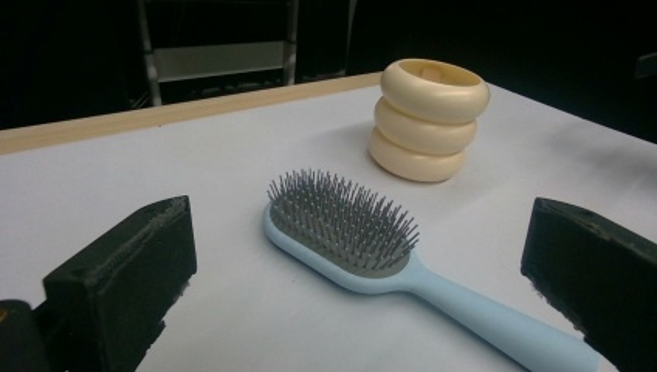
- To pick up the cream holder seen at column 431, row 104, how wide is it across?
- Looks like 9.5 cm.
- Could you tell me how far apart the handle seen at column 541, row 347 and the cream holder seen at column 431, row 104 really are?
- Approximately 19.4 cm.
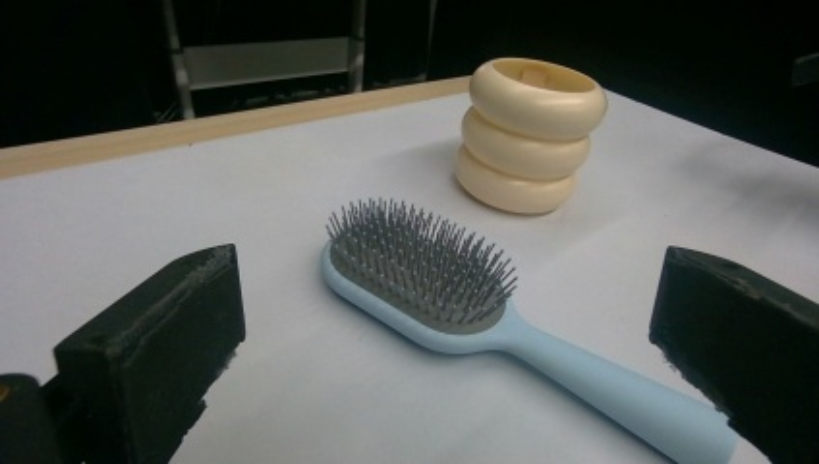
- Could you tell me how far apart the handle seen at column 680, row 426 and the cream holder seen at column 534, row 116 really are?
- Approximately 19.7 cm.
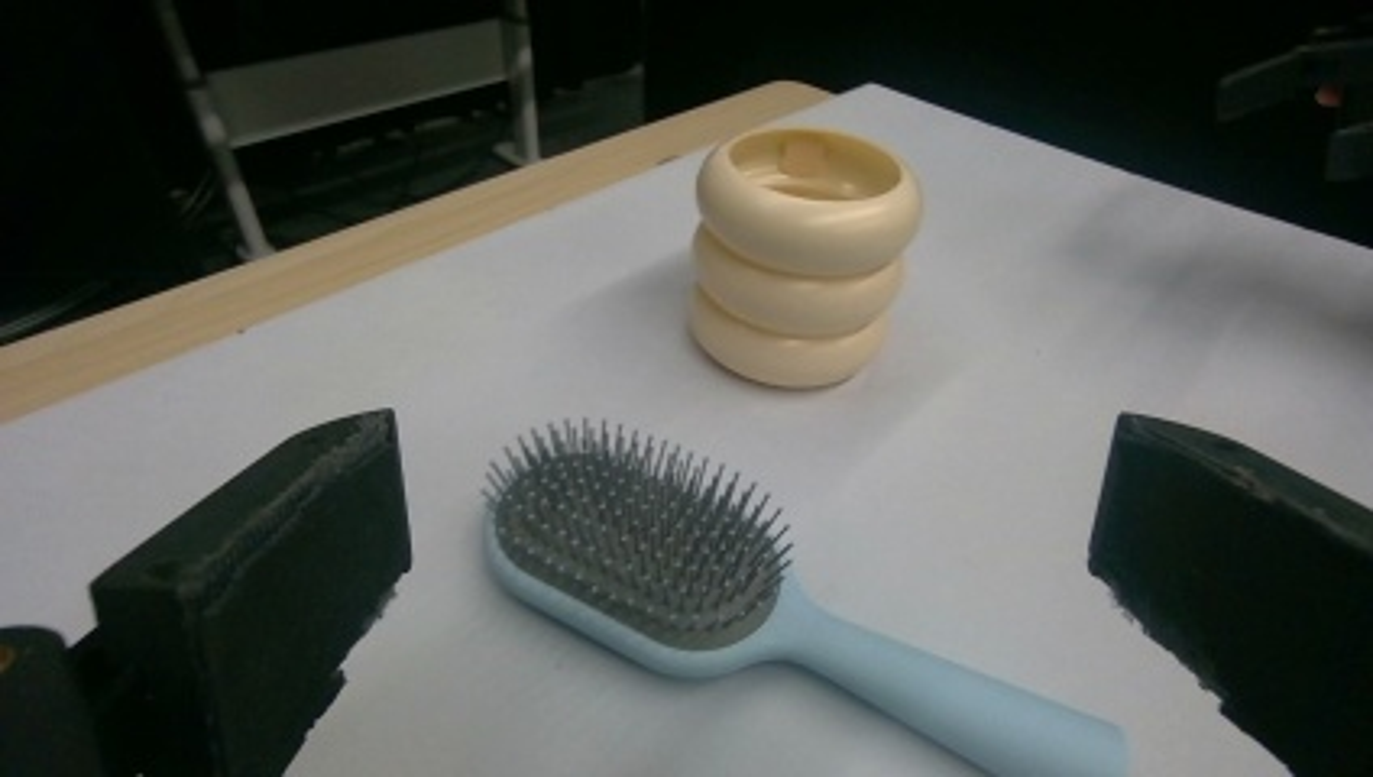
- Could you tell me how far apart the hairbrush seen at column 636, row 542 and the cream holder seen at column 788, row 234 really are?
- Approximately 13.9 cm.
